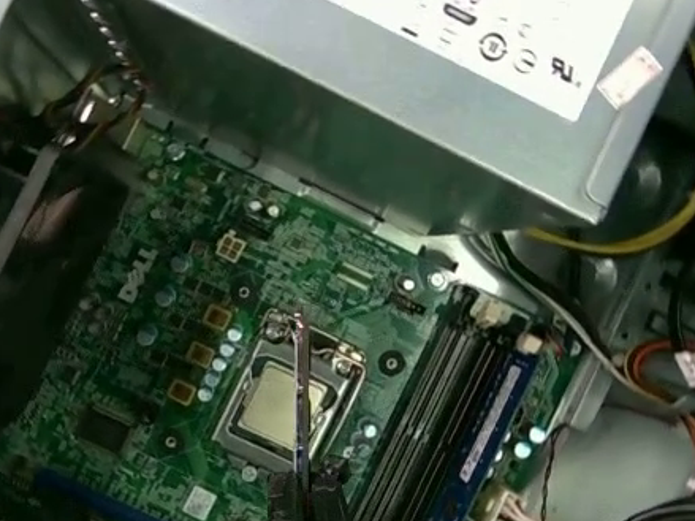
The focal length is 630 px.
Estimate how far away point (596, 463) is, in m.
0.309
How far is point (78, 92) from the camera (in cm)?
19.7
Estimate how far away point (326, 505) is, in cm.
12.9
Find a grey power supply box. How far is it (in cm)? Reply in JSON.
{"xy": [445, 41], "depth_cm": 14.5}
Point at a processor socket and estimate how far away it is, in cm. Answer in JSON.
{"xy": [255, 429], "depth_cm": 28.0}
